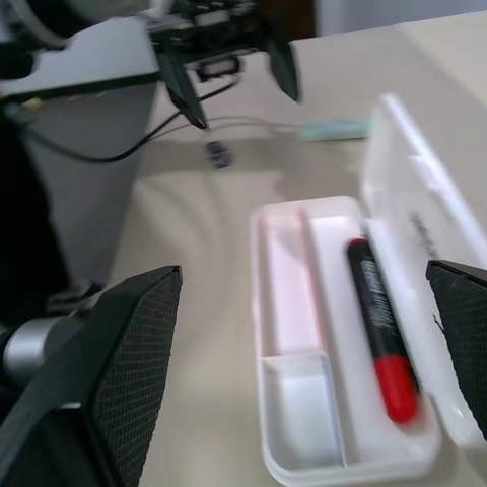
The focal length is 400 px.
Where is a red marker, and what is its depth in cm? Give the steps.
Location: (379, 340)
Endpoints: (368, 335), (398, 326)
Span in pixels = √((398 - 368)² + (335 - 326)²) = 31 px
Actual span ≈ 1.8 cm
Distance = focal length · actual span / span in pixels = 400 · 1.8 / 31 = 23.2 cm
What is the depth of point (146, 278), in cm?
8.5
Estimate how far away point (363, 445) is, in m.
0.192
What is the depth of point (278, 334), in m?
0.247
